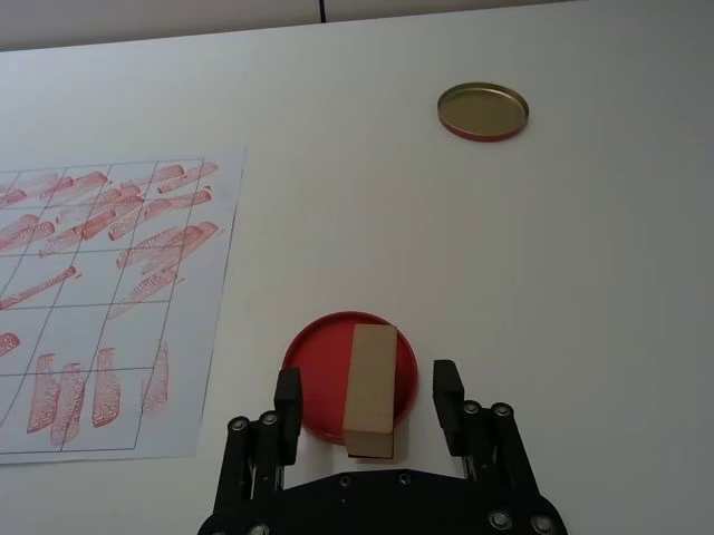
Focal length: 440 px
### Before I go further, how long is the stamp @ x=373, y=383? Use a full sentence.
The maximum extent of the stamp @ x=373, y=383 is roughly 53 mm.

### How far should the jaws open to grab the stamp @ x=373, y=383? Use a full sentence.
The span of the stamp @ x=373, y=383 from edge to edge is 19 mm.

### As seen in the photo, which lies farther from the camera: the gold disc @ x=481, y=109 or the stamp @ x=373, y=383? Use a full sentence.
Comparing the stamp @ x=373, y=383 and the gold disc @ x=481, y=109, the more distant object is the gold disc.

